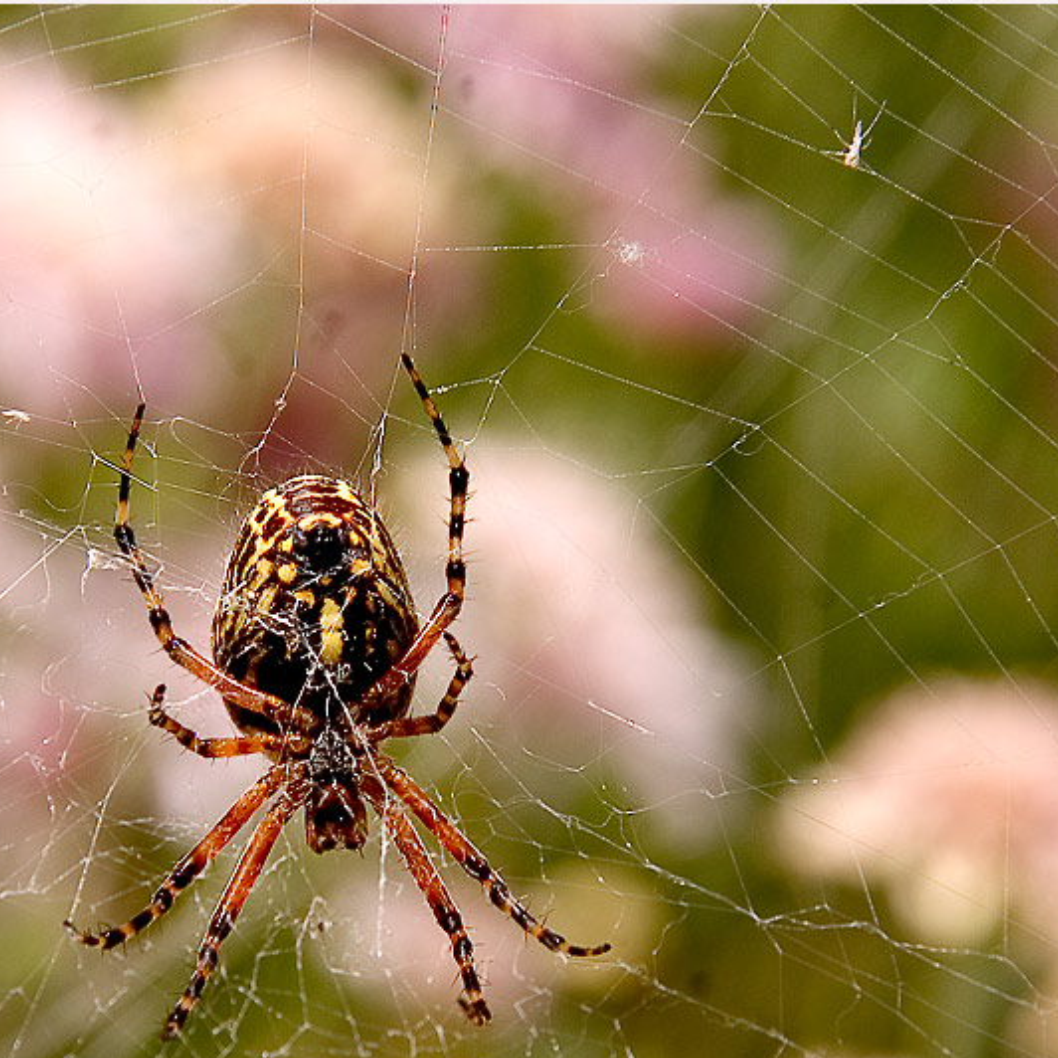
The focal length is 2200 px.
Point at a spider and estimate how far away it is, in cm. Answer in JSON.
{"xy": [323, 701], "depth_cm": 12.4}
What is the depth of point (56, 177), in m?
0.128
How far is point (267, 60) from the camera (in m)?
0.137
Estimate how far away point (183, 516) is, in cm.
13.4
